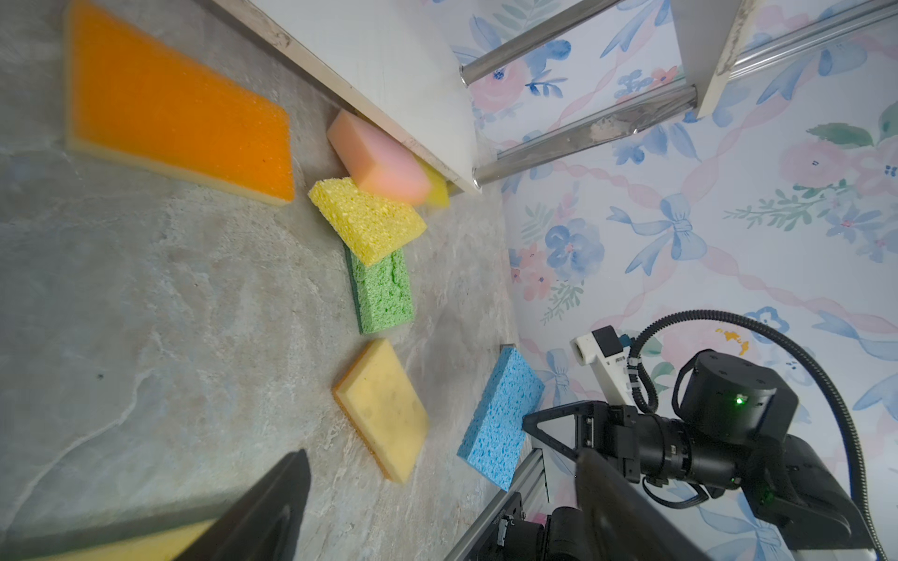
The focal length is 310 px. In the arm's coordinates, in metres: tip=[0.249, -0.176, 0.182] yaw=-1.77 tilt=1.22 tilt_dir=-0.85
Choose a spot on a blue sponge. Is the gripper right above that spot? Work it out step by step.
Blue sponge: at (494, 437)
Where the gripper would land: (177, 450)
Error right in the picture ≈ 0.243 m
Error up in the picture ≈ -0.002 m
Picture right, in the arm's axes = (cos(yaw), sin(yaw)) = (cos(-1.77), sin(-1.77)) = (-0.198, -0.980)
Picture up, in the arm's axes = (-sin(yaw), cos(yaw)) = (0.980, -0.198)
Move = error right * picture right + error up * picture up = 0.243 * (-0.198, -0.980) + (-0.002) * (0.980, -0.198) = (-0.050, -0.238) m
Goal = tip + move = (0.249, -0.176) + (-0.050, -0.238) = (0.199, -0.414) m
Distance to move = sqrt((-0.050)^2 + (-0.238)^2) = 0.243 m
Lined up (within 0.02 m)? 0.243 >= 0.02, so no
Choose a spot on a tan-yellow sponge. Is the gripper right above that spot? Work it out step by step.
Tan-yellow sponge: at (375, 223)
Where the gripper would land: (177, 450)
Error right in the picture ≈ 0.092 m
Error up in the picture ≈ 0.173 m
Picture right, in the arm's axes = (cos(yaw), sin(yaw)) = (cos(-1.77), sin(-1.77)) = (-0.198, -0.980)
Picture up, in the arm's axes = (-sin(yaw), cos(yaw)) = (0.980, -0.198)
Move = error right * picture right + error up * picture up = 0.092 * (-0.198, -0.980) + 0.173 * (0.980, -0.198) = (0.151, -0.124) m
Goal = tip + move = (0.249, -0.176) + (0.151, -0.124) = (0.400, -0.300) m
Distance to move = sqrt(0.151^2 + (-0.124)^2) = 0.195 m
Lined up (within 0.02 m)? 0.195 >= 0.02, so no
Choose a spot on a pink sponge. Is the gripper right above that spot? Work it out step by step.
Pink sponge: at (385, 170)
Where the gripper would land: (177, 450)
Error right in the picture ≈ 0.088 m
Error up in the picture ≈ 0.222 m
Picture right, in the arm's axes = (cos(yaw), sin(yaw)) = (cos(-1.77), sin(-1.77)) = (-0.198, -0.980)
Picture up, in the arm's axes = (-sin(yaw), cos(yaw)) = (0.980, -0.198)
Move = error right * picture right + error up * picture up = 0.088 * (-0.198, -0.980) + 0.222 * (0.980, -0.198) = (0.200, -0.130) m
Goal = tip + move = (0.249, -0.176) + (0.200, -0.130) = (0.449, -0.306) m
Distance to move = sqrt(0.200^2 + (-0.130)^2) = 0.239 m
Lined up (within 0.02 m)? 0.239 >= 0.02, so no
